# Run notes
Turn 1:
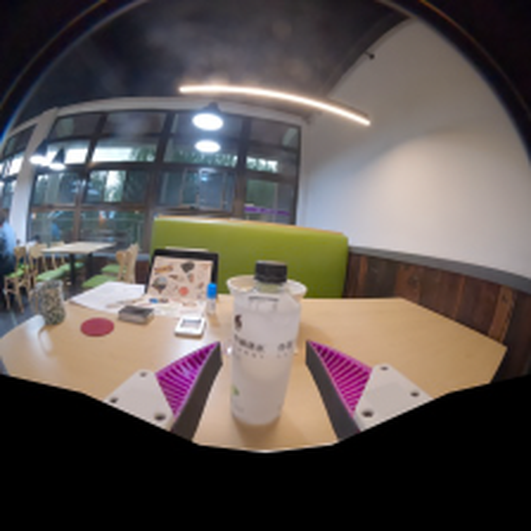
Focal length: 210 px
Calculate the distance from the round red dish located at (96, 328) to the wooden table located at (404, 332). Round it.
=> 0.8 metres
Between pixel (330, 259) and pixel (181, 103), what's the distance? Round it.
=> 3.4 metres
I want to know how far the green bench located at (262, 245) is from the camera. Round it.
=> 1.3 metres
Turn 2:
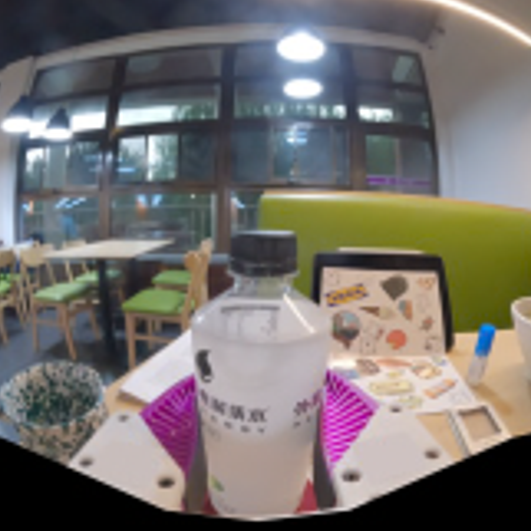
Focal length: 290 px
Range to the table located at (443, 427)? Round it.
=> 0.2 metres
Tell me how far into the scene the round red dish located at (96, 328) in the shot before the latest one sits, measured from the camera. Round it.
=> 0.3 metres
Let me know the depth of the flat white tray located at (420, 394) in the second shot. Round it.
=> 0.3 metres
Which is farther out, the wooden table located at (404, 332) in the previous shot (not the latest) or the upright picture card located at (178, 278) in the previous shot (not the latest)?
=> the upright picture card
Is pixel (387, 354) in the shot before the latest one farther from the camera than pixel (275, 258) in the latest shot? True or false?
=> true
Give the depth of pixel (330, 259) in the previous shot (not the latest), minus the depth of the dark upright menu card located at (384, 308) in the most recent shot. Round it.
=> 0.9 metres
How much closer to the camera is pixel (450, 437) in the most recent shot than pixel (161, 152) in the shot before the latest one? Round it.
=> 2.4 metres
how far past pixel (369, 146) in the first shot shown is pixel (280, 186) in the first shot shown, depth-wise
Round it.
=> 1.8 metres
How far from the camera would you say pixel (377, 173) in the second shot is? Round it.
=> 2.8 metres
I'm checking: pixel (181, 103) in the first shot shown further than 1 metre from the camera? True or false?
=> true
